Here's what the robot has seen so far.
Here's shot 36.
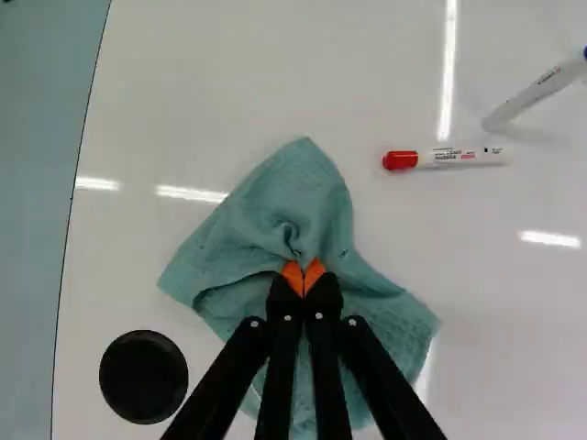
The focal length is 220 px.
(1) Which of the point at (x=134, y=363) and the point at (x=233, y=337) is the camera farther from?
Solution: the point at (x=134, y=363)
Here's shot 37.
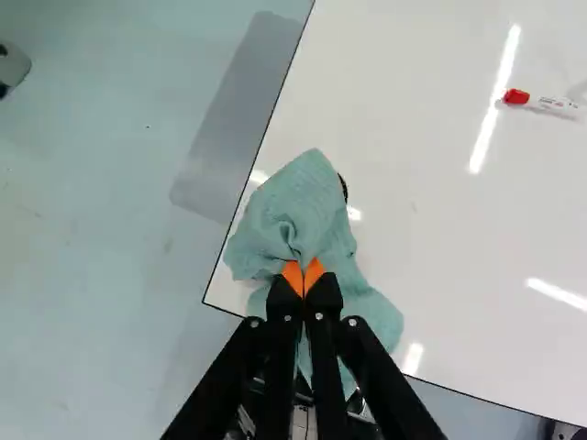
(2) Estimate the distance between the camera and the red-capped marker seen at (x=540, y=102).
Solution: 30.1 cm
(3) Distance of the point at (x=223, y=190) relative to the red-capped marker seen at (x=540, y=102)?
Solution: 109.1 cm
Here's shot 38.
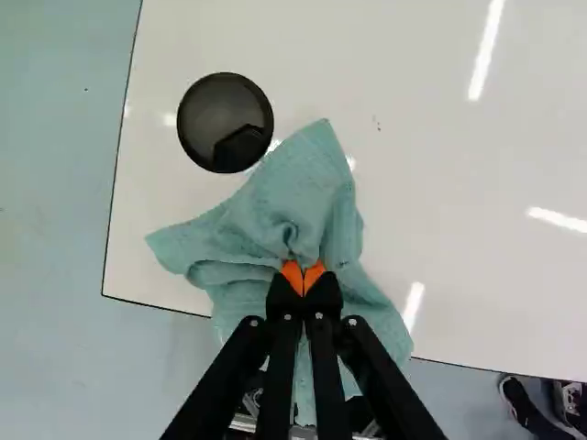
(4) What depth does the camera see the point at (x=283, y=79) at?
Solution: 19.9 cm
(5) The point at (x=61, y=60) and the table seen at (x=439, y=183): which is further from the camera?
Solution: the point at (x=61, y=60)
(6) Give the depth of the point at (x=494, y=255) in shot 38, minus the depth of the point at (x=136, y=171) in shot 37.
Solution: -91.0 cm
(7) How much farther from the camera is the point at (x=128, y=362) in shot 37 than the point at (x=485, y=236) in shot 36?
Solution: 80.8 cm
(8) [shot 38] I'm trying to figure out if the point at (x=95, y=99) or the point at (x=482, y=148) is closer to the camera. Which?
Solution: the point at (x=482, y=148)
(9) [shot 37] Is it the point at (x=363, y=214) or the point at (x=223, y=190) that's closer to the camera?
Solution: the point at (x=363, y=214)
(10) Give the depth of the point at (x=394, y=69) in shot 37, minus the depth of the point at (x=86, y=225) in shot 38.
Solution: -62.9 cm
